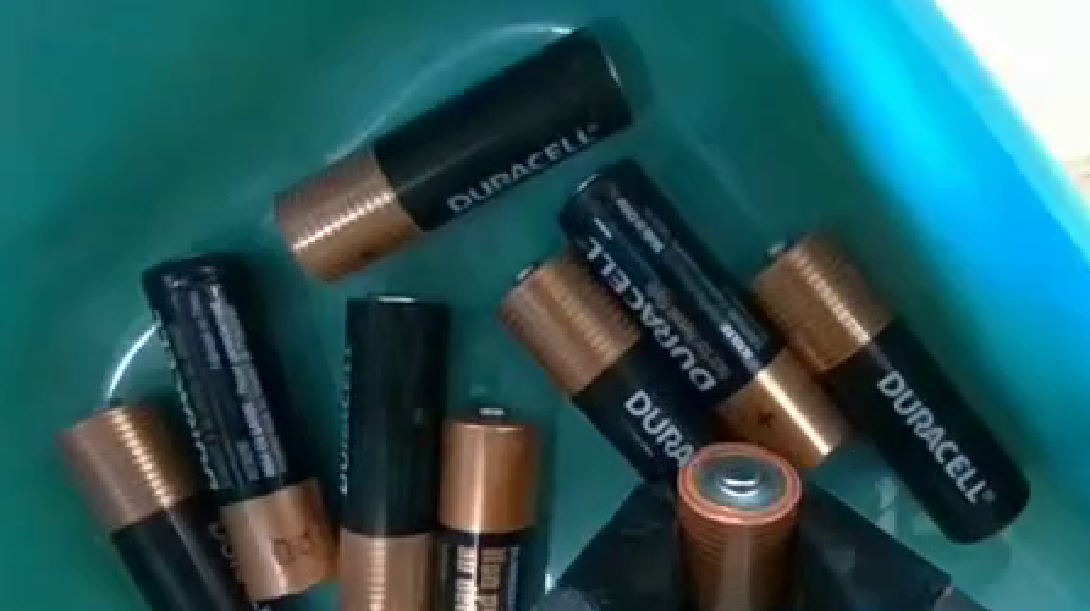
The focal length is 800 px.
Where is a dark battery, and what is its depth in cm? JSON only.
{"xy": [125, 455], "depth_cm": 10.7}
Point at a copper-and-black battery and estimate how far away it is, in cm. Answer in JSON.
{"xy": [859, 345], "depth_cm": 10.4}
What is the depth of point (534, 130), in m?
0.101
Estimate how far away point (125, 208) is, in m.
0.096
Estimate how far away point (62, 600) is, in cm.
10.8
